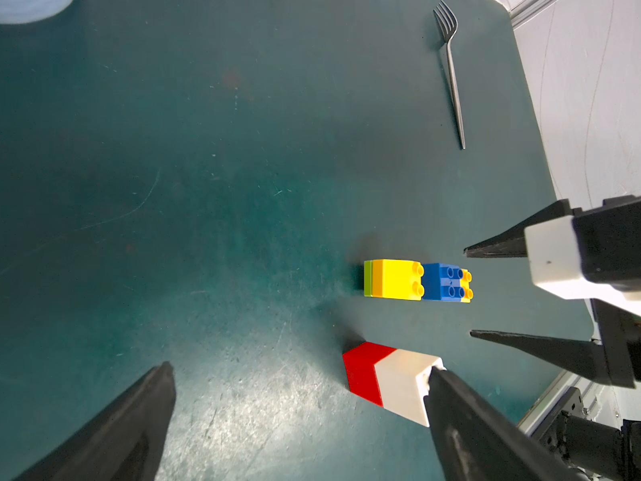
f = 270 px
[INFO] sensor-to-surface at (287, 96) distance: 0.252 metres
[INFO] the surface at (291, 96) camera distance: 0.254 metres
[INFO] the surface at (62, 267) depth from viewpoint: 0.144 metres
